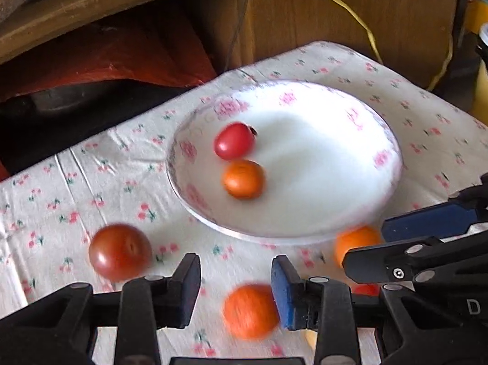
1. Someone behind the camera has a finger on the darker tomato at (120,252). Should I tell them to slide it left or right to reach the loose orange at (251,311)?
right
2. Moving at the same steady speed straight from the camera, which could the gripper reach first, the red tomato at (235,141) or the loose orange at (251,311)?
the loose orange
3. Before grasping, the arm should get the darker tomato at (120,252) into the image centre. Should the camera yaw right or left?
left
